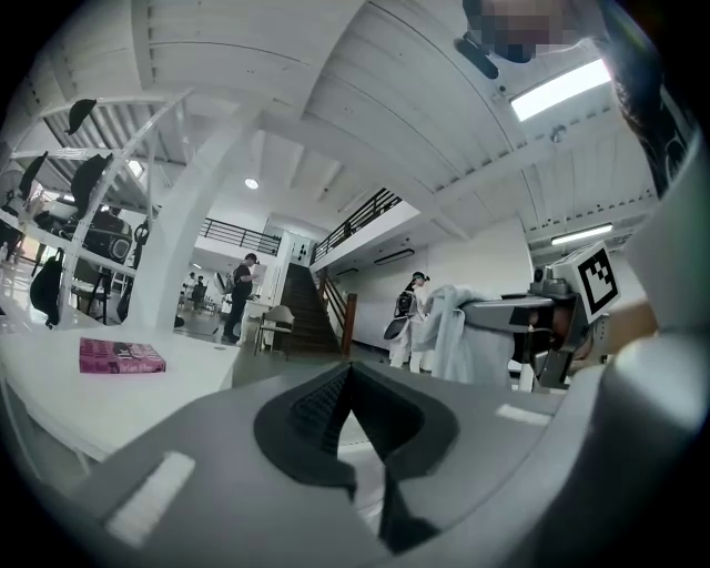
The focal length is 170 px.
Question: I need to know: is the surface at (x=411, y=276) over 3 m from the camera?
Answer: Yes

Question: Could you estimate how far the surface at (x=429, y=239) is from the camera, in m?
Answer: 3.376 m

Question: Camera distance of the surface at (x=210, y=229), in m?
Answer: 4.692 m

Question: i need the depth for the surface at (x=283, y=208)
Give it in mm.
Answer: 6234 mm

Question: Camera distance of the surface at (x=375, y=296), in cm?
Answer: 472.2 cm

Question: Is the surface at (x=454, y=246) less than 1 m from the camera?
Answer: No

